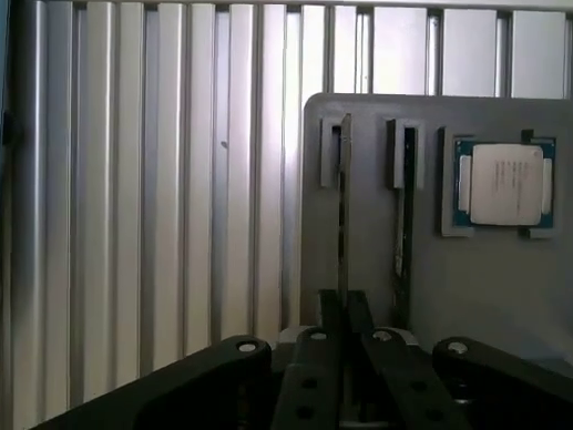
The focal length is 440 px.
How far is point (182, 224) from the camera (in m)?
0.25
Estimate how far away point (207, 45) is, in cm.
24.6
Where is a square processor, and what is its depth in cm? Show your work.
Pixel: (503, 180)
Edge pixels: (456, 182), (553, 183)
Span in the image = √((553 − 456)² + (183 − 182)²) = 97 px
True span ≈ 5.1 cm
Distance from the camera = focal length × true span ÷ span in the image = 440 × 5.1 ÷ 97 = 23.1 cm
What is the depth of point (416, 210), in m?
0.24
